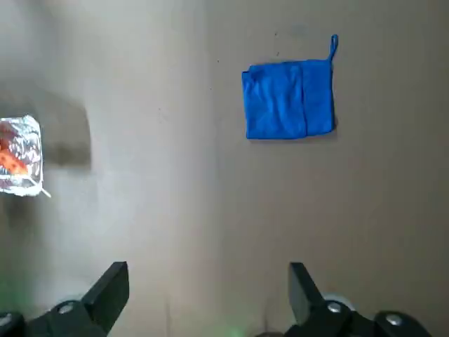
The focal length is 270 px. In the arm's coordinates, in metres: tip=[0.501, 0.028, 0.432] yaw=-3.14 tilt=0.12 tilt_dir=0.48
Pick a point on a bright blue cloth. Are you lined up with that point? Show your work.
Bright blue cloth: at (287, 95)
Spot straight below the gripper: (243, 161)
Gap right in the picture ≈ 0.086 m
Gap up in the picture ≈ 0.133 m
Picture right, in the arm's axes = (cos(yaw), sin(yaw)) = (cos(-3.14), sin(-3.14)) = (-1.000, -0.002)
Picture up, in the arm's axes = (-sin(yaw), cos(yaw)) = (0.002, -1.000)
Move = gap right * picture right + gap up * picture up = 0.086 * (-1.000, -0.002) + 0.133 * (0.002, -1.000) = (-0.086, -0.133) m
Goal = tip + move = (0.501, 0.028) + (-0.086, -0.133) = (0.415, -0.105) m
Length of the move = sqrt((-0.086)^2 + (-0.133)^2) = 0.158 m
Lined up (within 0.02 m)? 0.158 >= 0.02, so no
